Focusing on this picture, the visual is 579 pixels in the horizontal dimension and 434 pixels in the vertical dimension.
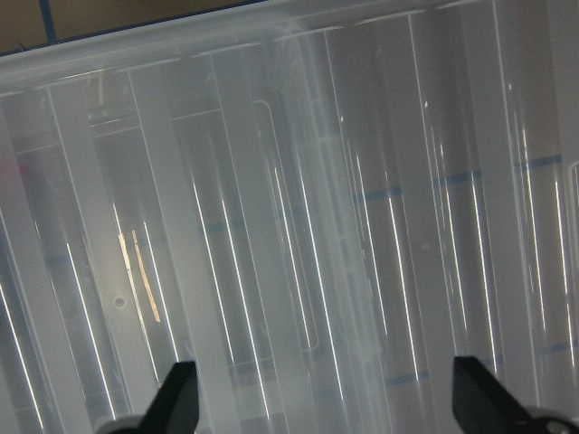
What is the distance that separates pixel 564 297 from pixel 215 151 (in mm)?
465

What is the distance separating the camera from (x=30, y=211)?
1.599ft

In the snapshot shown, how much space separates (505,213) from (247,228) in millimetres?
311

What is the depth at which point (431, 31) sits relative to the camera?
0.475 meters

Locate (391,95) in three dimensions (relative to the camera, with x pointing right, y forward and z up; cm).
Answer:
(11.5, 48.5, 14.0)

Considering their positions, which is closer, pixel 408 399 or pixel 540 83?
pixel 540 83

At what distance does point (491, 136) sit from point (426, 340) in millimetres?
261

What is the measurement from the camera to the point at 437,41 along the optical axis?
1.566 feet

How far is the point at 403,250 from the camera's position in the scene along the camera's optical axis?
512 millimetres

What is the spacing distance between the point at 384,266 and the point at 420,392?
0.574 feet

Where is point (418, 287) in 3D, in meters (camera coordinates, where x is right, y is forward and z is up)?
(0.156, 0.519, -0.087)

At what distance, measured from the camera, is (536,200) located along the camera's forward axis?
1.661 feet

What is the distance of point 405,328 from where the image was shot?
1.725 feet

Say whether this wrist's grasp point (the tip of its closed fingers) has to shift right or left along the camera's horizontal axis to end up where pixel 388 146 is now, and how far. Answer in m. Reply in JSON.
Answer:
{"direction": "right", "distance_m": 0.102}

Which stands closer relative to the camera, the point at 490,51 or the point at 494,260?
the point at 490,51

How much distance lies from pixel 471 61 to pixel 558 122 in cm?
12.8

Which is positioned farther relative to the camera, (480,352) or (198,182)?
(480,352)

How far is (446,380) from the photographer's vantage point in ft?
1.762

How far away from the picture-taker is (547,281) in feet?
1.711

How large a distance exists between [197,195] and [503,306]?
40.0cm

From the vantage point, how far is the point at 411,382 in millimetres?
536

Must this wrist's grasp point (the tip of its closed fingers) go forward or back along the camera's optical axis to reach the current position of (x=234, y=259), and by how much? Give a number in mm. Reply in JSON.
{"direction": "forward", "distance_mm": 345}

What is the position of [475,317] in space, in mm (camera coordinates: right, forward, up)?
(230, 526, -126)

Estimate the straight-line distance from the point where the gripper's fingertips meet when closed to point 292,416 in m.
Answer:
0.426

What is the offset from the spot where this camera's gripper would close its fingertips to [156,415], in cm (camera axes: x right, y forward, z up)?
(-4.8, -4.8, 0.5)
